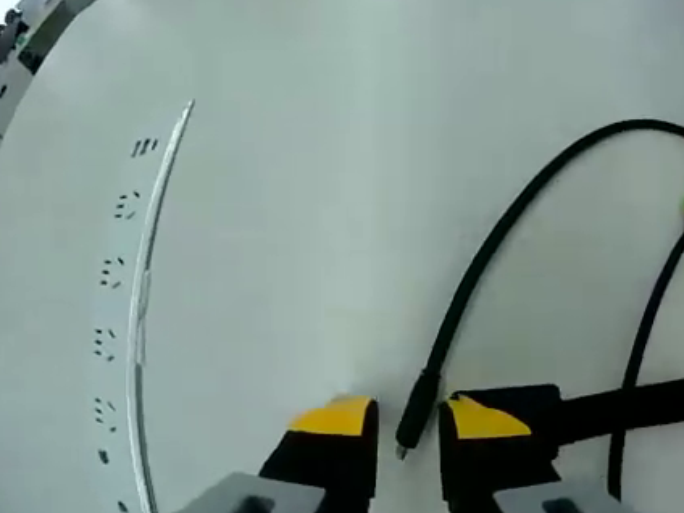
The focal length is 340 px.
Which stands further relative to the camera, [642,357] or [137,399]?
[137,399]

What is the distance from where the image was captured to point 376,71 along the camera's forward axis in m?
0.172

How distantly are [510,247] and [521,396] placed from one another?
6.3cm

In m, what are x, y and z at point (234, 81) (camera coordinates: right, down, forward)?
(-0.076, -0.113, 0.197)

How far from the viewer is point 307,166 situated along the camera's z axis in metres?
0.164

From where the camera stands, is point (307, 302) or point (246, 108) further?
point (246, 108)

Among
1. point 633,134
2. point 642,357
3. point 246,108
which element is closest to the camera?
point 642,357

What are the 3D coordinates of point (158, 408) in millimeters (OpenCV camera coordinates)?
(-101, 80, 150)

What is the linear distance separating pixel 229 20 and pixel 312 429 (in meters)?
0.296

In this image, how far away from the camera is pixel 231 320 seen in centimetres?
15.2

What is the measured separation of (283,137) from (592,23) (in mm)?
233

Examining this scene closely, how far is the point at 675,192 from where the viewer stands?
0.113m

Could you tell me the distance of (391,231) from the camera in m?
0.145

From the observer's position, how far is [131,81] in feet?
0.785

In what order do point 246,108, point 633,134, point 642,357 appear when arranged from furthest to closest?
point 246,108 → point 633,134 → point 642,357

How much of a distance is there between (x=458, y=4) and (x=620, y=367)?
241mm

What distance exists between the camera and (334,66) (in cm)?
18.0

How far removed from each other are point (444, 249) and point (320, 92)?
112 mm

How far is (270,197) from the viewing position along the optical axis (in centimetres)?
16.4

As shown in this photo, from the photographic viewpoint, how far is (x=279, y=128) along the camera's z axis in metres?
0.175

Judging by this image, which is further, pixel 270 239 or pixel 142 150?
pixel 142 150

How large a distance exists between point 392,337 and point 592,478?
0.114m

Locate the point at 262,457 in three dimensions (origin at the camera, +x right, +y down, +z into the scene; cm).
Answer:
(-4.0, 9.0, 13.2)
